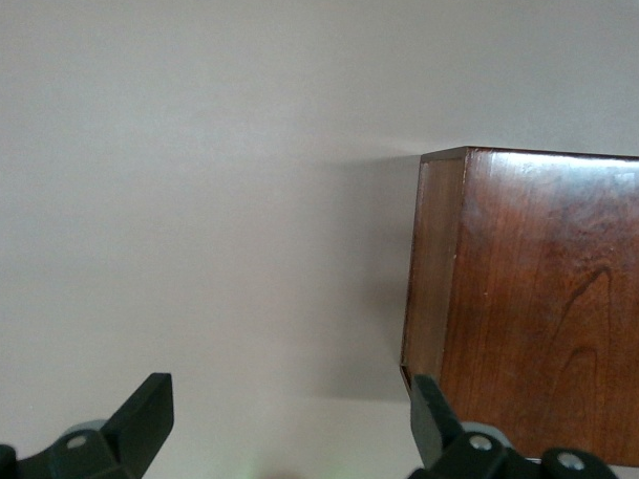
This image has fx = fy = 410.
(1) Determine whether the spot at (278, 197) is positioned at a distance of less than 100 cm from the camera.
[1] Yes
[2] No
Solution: 1
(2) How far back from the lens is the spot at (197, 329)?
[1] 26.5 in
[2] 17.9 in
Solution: 1
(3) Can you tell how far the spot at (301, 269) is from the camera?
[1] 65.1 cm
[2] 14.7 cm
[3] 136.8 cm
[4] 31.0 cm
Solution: 1
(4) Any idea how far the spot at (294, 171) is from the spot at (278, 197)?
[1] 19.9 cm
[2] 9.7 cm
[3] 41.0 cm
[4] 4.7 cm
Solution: 4
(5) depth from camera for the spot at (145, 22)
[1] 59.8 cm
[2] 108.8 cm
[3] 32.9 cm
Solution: 1
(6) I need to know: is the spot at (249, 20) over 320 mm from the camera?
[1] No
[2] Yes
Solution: 2
